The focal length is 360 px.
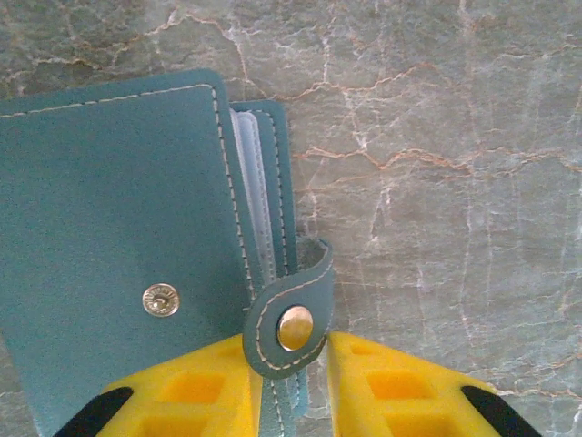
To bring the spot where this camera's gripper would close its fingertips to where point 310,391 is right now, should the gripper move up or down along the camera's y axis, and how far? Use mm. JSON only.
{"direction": "down", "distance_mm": 28}

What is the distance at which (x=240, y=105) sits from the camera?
9.9 centimetres

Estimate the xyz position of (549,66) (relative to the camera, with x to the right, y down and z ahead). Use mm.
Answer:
(82, -48, 114)

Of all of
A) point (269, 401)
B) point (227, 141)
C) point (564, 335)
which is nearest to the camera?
point (227, 141)

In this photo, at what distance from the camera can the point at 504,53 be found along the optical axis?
110 mm

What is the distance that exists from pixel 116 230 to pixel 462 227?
106 mm

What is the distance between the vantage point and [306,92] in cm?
10.4

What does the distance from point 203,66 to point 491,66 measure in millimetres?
88

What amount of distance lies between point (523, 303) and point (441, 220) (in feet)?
0.162

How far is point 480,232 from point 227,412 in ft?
0.338

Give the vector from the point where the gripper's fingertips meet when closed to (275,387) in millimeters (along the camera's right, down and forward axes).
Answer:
(-6, 14, 9)

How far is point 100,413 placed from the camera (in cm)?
5.7

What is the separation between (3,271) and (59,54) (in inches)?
2.24

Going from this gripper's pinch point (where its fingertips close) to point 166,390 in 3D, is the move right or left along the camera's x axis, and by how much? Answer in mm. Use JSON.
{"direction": "left", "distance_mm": 25}

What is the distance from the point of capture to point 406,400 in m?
0.060

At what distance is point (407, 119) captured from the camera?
110 mm

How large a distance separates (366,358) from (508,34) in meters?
0.106

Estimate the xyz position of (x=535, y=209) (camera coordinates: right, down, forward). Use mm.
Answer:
(85, -2, 124)

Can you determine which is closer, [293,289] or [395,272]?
[293,289]

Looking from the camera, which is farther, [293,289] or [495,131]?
[495,131]

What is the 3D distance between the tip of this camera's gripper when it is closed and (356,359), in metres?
0.023

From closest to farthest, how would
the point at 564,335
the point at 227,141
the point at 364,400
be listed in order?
1. the point at 364,400
2. the point at 227,141
3. the point at 564,335

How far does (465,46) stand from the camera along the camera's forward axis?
0.108m

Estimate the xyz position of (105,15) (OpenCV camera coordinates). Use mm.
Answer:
(-50, -52, 92)

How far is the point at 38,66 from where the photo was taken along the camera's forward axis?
0.093m

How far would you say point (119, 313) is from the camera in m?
0.088
